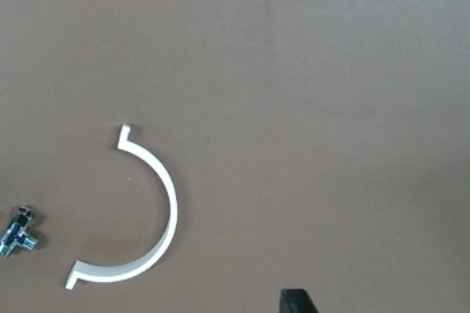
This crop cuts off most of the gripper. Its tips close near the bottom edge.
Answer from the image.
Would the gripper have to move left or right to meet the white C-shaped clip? Left.
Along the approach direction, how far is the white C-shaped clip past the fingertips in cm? ~40.8 centimeters.
